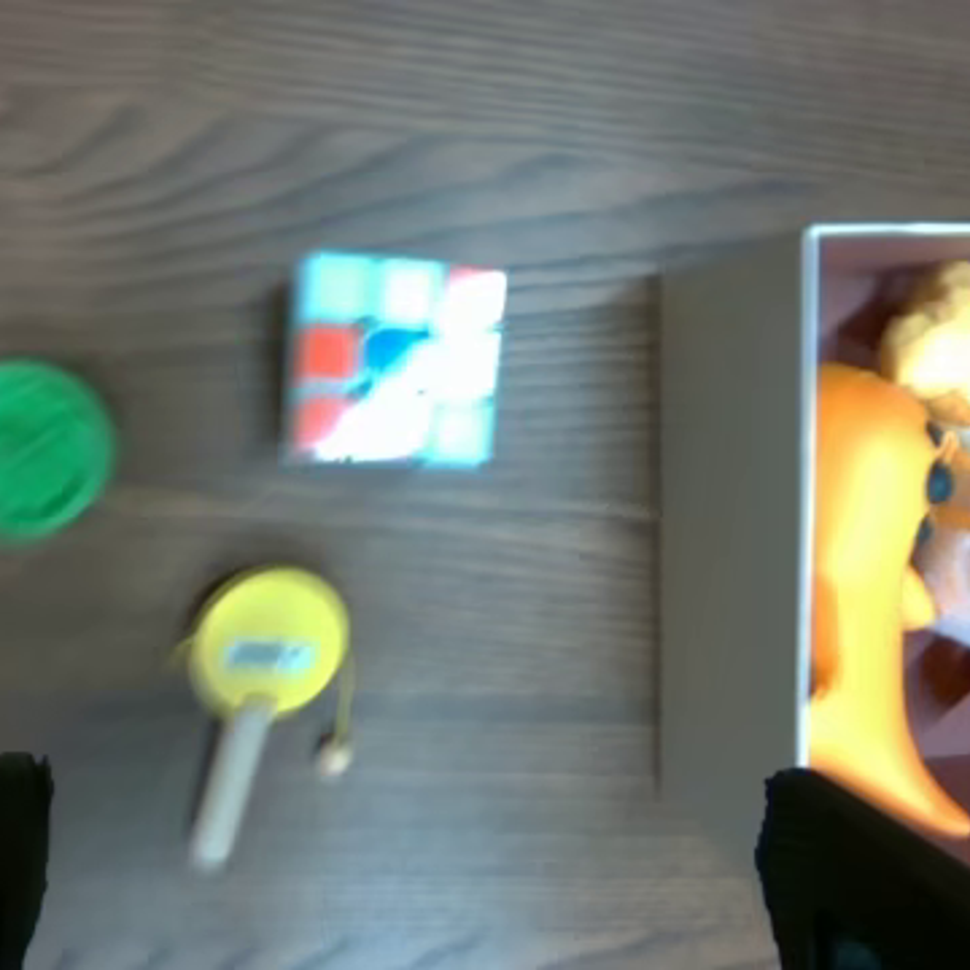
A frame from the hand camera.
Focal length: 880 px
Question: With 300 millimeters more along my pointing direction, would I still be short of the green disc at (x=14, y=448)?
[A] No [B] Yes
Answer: A

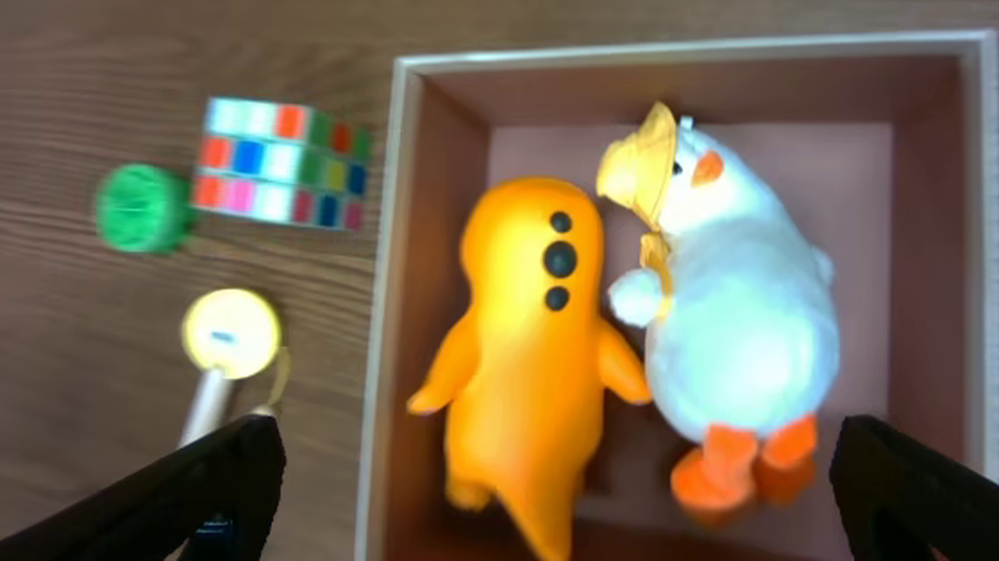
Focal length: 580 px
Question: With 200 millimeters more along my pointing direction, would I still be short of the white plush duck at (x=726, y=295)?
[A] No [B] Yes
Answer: A

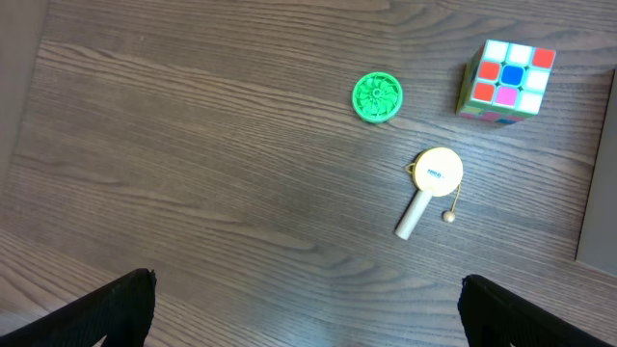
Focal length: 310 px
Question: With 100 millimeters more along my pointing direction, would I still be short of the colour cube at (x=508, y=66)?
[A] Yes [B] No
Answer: A

